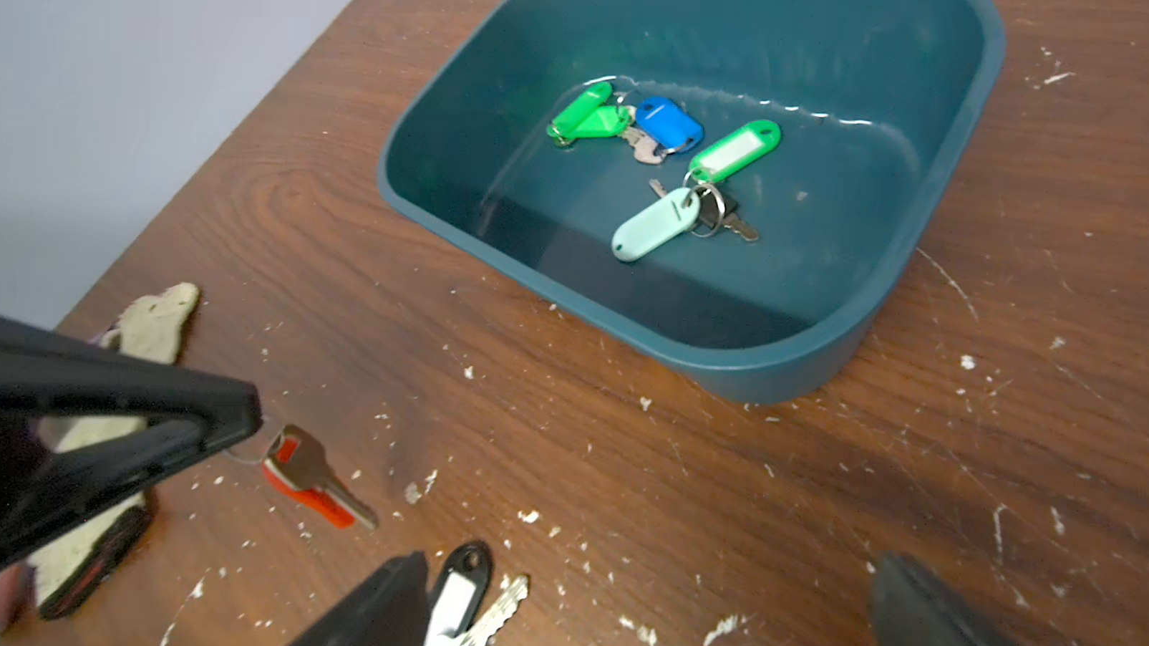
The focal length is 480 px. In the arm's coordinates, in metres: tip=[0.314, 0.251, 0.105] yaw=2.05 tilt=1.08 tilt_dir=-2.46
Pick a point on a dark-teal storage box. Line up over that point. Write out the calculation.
Dark-teal storage box: at (740, 370)
Where the gripper would land: (718, 614)
Error right in the image: about 0.024 m
Error up in the image: about 0.051 m
Image right, in the arm's axes = (cos(yaw), sin(yaw)) = (cos(2.05), sin(2.05)) = (-0.461, 0.887)
Image up, in the arm's axes = (-sin(yaw), cos(yaw)) = (-0.887, -0.461)
Move = error right * image right + error up * image up = 0.024 * (-0.461, 0.887) + 0.051 * (-0.887, -0.461) = (-0.056, -0.002) m
New position = tip + move = (0.314, 0.251) + (-0.056, -0.002) = (0.258, 0.249) m
Length of the move = sqrt((-0.056)^2 + (-0.002)^2) = 0.056 m
Lined up to begin with (within 0.02 m)? 0.056 >= 0.02, so no
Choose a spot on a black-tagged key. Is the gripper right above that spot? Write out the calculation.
Black-tagged key: at (460, 612)
Where the gripper would land: (718, 614)
Error right in the image: about -0.102 m
Error up in the image: about 0.000 m
Image right, in the arm's axes = (cos(yaw), sin(yaw)) = (cos(2.05), sin(2.05)) = (-0.461, 0.887)
Image up, in the arm's axes = (-sin(yaw), cos(yaw)) = (-0.887, -0.461)
Move = error right * image right + error up * image up = -0.102 * (-0.461, 0.887) + 0.000 * (-0.887, -0.461) = (0.047, -0.090) m
New position = tip + move = (0.314, 0.251) + (0.047, -0.090) = (0.361, 0.161) m
Length of the move = sqrt(0.047^2 + (-0.090)^2) = 0.102 m
Lined up (within 0.02 m)? 0.102 >= 0.02, so no
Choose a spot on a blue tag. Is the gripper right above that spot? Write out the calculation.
Blue tag: at (669, 122)
Where the gripper would land: (718, 614)
Error right in the image: about -0.002 m
Error up in the image: about 0.220 m
Image right, in the arm's axes = (cos(yaw), sin(yaw)) = (cos(2.05), sin(2.05)) = (-0.461, 0.887)
Image up, in the arm's axes = (-sin(yaw), cos(yaw)) = (-0.887, -0.461)
Move = error right * image right + error up * image up = -0.002 * (-0.461, 0.887) + 0.220 * (-0.887, -0.461) = (-0.194, -0.103) m
New position = tip + move = (0.314, 0.251) + (-0.194, -0.103) = (0.120, 0.148) m
Length of the move = sqrt((-0.194)^2 + (-0.103)^2) = 0.220 m
Lined up (within 0.02 m)? 0.220 >= 0.02, so no
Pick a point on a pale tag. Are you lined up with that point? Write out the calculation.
Pale tag: at (653, 225)
Where the gripper would land: (718, 614)
Error right in the image: about -0.015 m
Error up in the image: about 0.156 m
Image right, in the arm's axes = (cos(yaw), sin(yaw)) = (cos(2.05), sin(2.05)) = (-0.461, 0.887)
Image up, in the arm's axes = (-sin(yaw), cos(yaw)) = (-0.887, -0.461)
Move = error right * image right + error up * image up = -0.015 * (-0.461, 0.887) + 0.156 * (-0.887, -0.461) = (-0.131, -0.085) m
New position = tip + move = (0.314, 0.251) + (-0.131, -0.085) = (0.183, 0.166) m
Length of the move = sqrt((-0.131)^2 + (-0.085)^2) = 0.156 m
Lined up (within 0.02 m)? 0.156 >= 0.02, so no
